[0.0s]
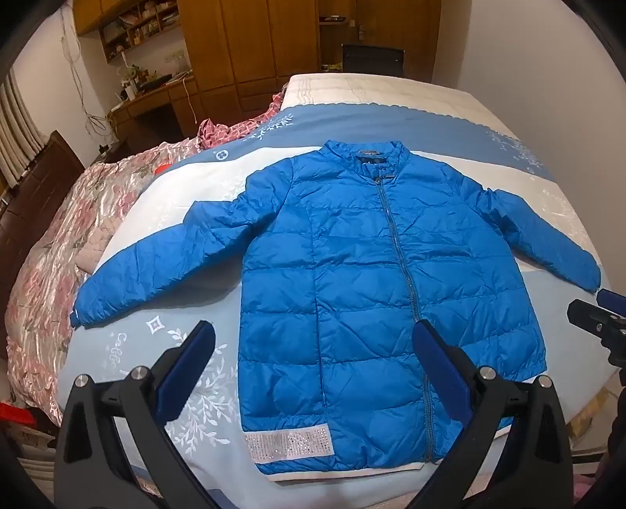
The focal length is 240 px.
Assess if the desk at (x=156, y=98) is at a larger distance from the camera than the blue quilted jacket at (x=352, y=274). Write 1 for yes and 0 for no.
1
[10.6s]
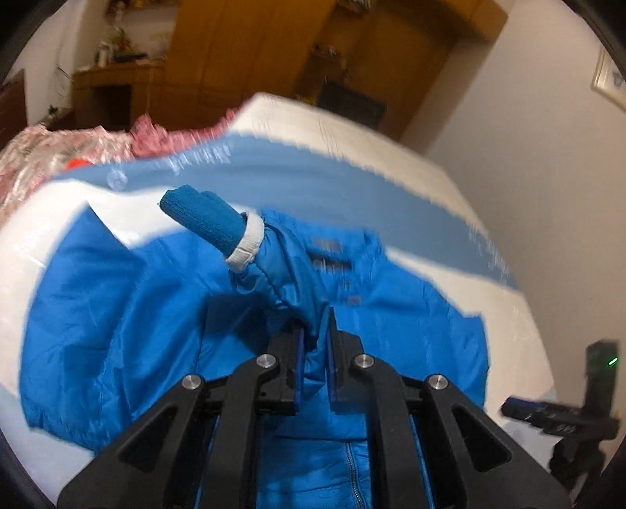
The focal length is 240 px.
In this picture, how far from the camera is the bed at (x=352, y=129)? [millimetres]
860
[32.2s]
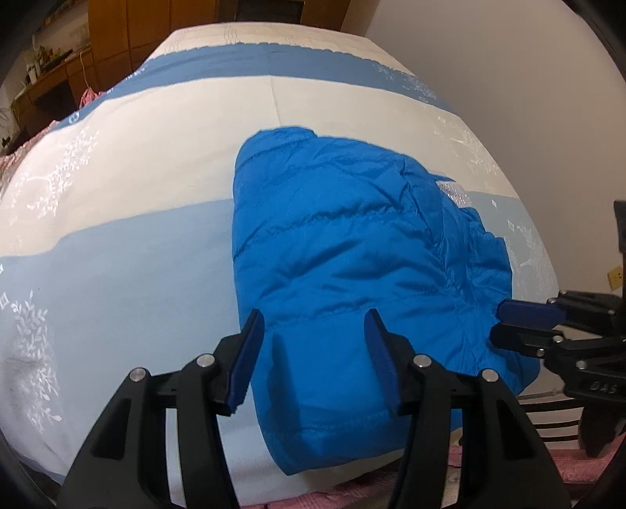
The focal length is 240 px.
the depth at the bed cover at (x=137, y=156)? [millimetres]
254
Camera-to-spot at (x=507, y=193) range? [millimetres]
468
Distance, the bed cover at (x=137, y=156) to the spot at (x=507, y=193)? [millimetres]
798
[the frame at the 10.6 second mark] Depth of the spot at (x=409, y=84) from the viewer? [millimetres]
1845
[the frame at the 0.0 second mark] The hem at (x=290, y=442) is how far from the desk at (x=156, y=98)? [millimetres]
2655
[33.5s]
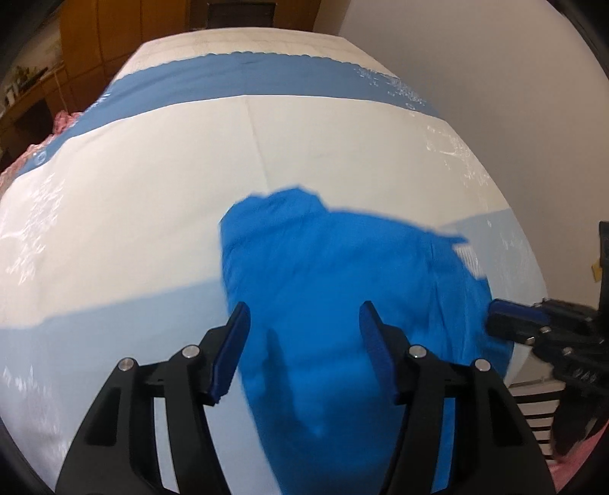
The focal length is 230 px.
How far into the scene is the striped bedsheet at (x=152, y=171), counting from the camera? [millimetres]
253
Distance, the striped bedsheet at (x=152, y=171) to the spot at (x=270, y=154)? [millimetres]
167
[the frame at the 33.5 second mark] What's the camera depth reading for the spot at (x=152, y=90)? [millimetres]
327
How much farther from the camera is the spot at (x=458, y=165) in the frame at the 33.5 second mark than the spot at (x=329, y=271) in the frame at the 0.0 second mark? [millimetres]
128
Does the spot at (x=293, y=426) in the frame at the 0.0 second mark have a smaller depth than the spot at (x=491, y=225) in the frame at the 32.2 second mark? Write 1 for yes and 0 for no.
1
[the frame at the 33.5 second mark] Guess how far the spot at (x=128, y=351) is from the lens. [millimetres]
163
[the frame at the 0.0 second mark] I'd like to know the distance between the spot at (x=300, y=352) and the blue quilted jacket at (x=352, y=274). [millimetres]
122
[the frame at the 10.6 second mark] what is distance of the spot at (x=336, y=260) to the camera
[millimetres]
318
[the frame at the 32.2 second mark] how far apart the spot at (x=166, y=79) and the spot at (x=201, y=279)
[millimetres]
488
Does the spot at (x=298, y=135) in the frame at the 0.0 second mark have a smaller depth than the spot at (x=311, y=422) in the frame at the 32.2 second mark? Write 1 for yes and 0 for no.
0
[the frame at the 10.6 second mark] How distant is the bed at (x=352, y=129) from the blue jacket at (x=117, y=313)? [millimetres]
958
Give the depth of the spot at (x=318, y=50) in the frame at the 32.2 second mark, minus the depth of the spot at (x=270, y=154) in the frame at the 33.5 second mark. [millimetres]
260
